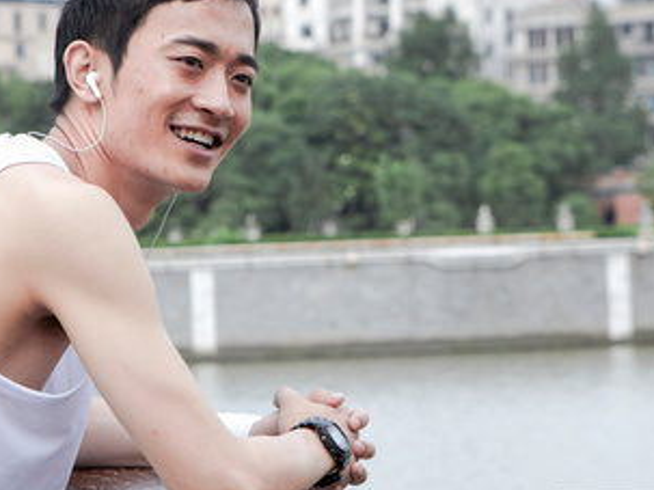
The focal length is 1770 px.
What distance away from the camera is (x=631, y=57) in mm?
62817

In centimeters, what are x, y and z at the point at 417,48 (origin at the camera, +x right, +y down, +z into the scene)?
(282, -613, 5536)

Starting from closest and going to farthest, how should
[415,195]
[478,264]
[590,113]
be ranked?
[478,264]
[415,195]
[590,113]

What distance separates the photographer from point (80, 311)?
59.7 inches

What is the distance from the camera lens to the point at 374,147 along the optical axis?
4168 centimetres

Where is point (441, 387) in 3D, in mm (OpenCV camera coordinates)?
(1776, 2219, 27696)

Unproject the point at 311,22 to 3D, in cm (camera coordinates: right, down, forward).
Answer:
(-61, -886, 7044)

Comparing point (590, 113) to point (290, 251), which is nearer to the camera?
point (290, 251)

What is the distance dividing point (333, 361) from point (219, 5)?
28.9 m

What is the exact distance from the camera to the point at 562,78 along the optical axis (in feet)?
186

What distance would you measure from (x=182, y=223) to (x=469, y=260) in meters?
9.29

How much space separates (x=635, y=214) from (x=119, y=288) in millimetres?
49110

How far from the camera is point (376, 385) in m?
27.9

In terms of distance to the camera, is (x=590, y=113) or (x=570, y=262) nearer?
(x=570, y=262)

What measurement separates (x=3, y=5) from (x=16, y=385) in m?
74.5

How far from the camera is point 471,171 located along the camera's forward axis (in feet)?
138

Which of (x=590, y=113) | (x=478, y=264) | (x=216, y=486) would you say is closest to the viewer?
(x=216, y=486)

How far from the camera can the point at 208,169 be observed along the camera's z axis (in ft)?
5.78

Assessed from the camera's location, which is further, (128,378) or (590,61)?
(590,61)

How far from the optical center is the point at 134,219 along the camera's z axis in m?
1.83

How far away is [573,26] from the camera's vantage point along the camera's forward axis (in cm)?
6530

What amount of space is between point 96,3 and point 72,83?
3.3 inches

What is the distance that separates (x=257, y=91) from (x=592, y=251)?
15859 millimetres
